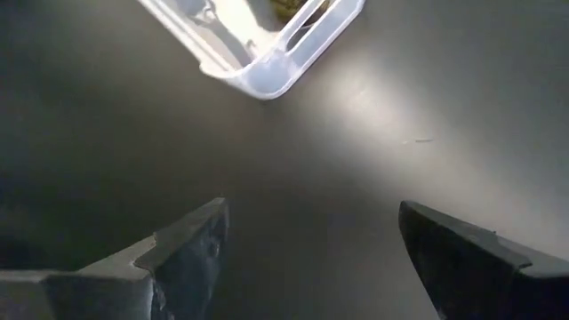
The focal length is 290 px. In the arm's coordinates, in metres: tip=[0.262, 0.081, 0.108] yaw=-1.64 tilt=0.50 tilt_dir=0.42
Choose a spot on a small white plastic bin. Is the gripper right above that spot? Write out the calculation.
Small white plastic bin: pixel (232, 32)
Where the gripper would land: (339, 198)
Offset right in the image ≈ -0.088 m
Offset up in the image ≈ 0.139 m
Image right, in the arm's axes = (cos(yaw), sin(yaw)) = (cos(-1.64), sin(-1.64)) = (-0.069, -0.998)
Image up, in the arm's axes = (-sin(yaw), cos(yaw)) = (0.998, -0.069)
Move = offset right × image right + offset up × image up = -0.088 × (-0.069, -0.998) + 0.139 × (0.998, -0.069) = (0.145, 0.078) m
Target = tip + move = (0.262, 0.081) + (0.145, 0.078) = (0.407, 0.159) m
Distance to move = √(0.145² + 0.078²) = 0.165 m
Lined up (within 0.02 m)? 0.165 ≥ 0.02, so no
